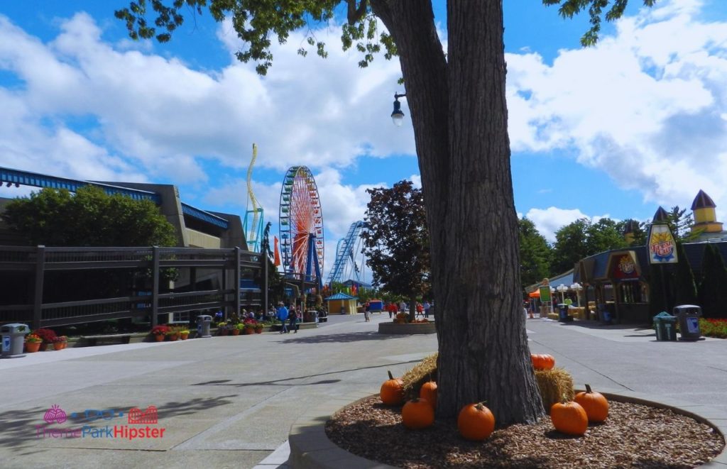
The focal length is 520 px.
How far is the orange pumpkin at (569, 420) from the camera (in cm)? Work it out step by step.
Edge pixels: (550, 418), (588, 418)
Physical size ≈ 31.0 cm
Apparent size = 588 − 550 = 38 px
Depth = focal length × physical size / apparent size = 520 × 31.0 / 38 = 424.2 cm
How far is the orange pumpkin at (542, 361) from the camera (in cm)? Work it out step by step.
Edge pixels: (531, 362), (555, 362)
Physical size ≈ 27.2 cm
Apparent size = 555 − 531 = 24 px
Depth = focal length × physical size / apparent size = 520 × 27.2 / 24 = 589.3 cm
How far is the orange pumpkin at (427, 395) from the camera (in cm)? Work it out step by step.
Edge pixels: (432, 381), (432, 407)
Physical size ≈ 27.0 cm
Apparent size = 407 − 381 = 26 px
Depth = focal length × physical size / apparent size = 520 × 27.0 / 26 = 540.0 cm
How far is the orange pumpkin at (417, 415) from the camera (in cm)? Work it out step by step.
Edge pixels: (401, 413), (434, 413)
Physical size ≈ 29.5 cm
Apparent size = 434 − 401 = 33 px
Depth = focal length × physical size / apparent size = 520 × 29.5 / 33 = 464.8 cm
